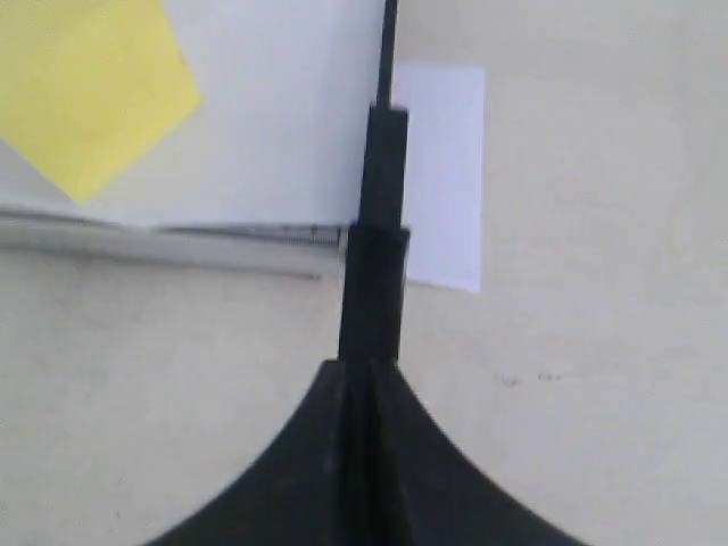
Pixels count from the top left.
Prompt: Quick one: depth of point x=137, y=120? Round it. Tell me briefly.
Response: I'd say 20cm.

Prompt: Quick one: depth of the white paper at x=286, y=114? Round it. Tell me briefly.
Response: I'd say 22cm.

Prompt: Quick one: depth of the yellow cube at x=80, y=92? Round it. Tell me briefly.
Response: I'd say 17cm.

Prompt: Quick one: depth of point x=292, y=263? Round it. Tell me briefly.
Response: I'd say 23cm.

